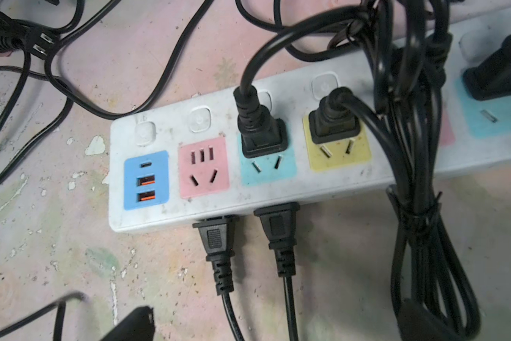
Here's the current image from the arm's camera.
(1) How much space is there between your fingertips and the power strip at <296, 185>? Measure in mm.
Solution: 69 millimetres
